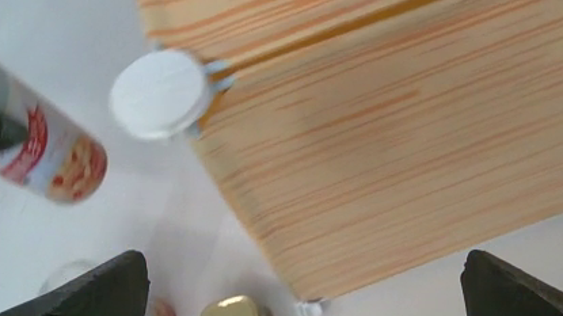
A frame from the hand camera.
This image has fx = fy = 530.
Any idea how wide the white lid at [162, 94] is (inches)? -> 1.4 in
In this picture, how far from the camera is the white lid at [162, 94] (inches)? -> 7.4 in
